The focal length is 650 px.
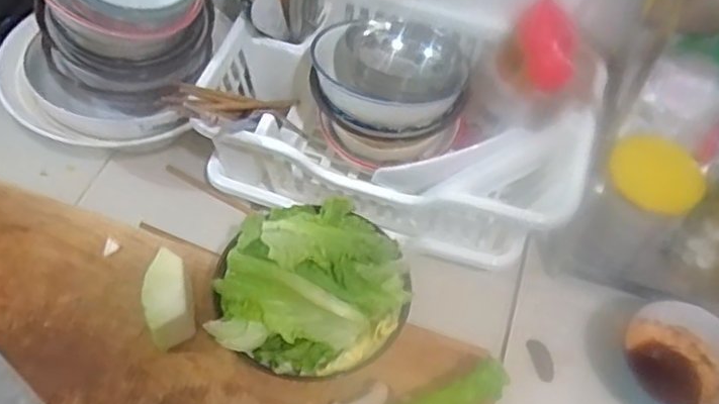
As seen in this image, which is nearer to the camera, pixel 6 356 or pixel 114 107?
pixel 6 356

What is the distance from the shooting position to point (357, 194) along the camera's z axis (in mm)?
756

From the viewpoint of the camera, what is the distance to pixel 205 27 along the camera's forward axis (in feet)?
2.68

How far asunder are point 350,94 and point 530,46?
0.21 metres

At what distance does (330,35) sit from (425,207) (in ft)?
0.76

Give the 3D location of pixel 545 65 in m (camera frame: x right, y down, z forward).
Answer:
(0.207, -0.149, 0.729)

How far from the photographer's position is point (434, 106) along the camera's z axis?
2.459 feet

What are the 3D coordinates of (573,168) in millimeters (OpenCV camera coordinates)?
(238, -36, 715)

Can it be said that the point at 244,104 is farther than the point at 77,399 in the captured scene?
Yes

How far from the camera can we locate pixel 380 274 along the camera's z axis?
0.64 meters

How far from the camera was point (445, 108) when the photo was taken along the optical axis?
0.76 m

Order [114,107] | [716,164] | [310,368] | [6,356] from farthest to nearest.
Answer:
1. [114,107]
2. [716,164]
3. [6,356]
4. [310,368]

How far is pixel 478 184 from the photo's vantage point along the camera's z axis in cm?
70.0

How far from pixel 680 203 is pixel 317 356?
1.338 feet

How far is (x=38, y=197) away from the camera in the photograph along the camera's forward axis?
0.80 m

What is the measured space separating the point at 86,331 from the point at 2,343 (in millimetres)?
85

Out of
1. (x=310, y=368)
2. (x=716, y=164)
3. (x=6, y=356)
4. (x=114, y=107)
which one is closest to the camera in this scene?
(x=310, y=368)

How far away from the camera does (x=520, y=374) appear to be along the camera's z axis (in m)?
0.71

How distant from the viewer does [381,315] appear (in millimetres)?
637

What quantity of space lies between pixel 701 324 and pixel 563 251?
170 mm

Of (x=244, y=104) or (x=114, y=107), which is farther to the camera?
(x=114, y=107)

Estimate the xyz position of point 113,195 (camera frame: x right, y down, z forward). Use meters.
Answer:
(-0.318, -0.006, 0.857)

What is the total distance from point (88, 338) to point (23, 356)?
0.217ft
